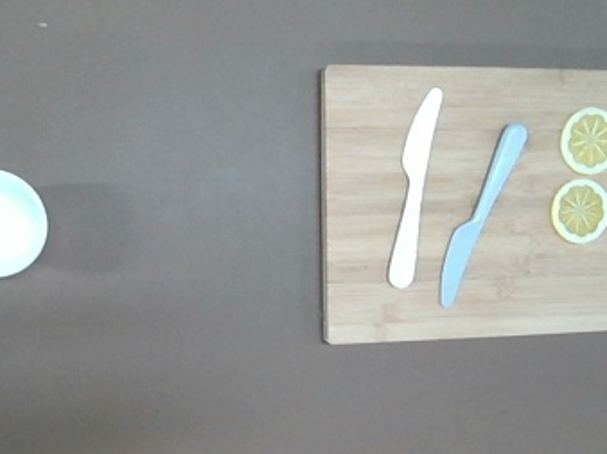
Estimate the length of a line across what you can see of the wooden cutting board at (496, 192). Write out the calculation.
Actual span ~ 24.0 cm
Endpoints: (496, 69), (496, 334)
Span in pixels = 334 - 69 = 265 px
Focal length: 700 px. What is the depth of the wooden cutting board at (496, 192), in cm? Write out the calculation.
Depth = focal length * actual span / span in pixels = 700 * 24.0 / 265 = 63.4 cm
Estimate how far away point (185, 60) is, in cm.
57.6
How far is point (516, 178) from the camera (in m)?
0.633
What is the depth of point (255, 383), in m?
0.626
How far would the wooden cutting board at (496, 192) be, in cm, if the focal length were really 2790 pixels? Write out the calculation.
Depth = focal length * actual span / span in pixels = 2790 * 24.0 / 265 = 252.7 cm
